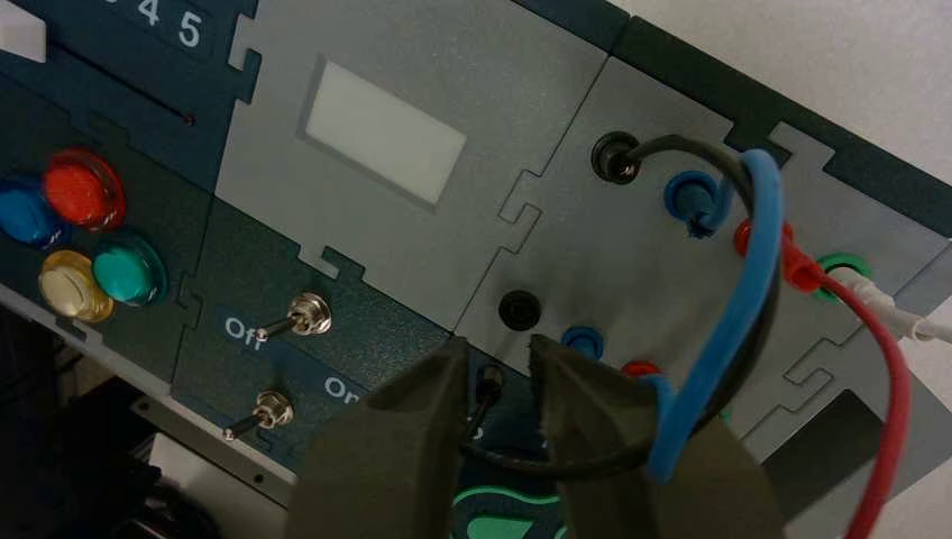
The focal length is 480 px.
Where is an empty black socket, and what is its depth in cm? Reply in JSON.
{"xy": [519, 309], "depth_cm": 15.6}
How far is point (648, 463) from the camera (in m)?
0.070
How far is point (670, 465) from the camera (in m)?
0.069
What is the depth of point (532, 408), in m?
0.171
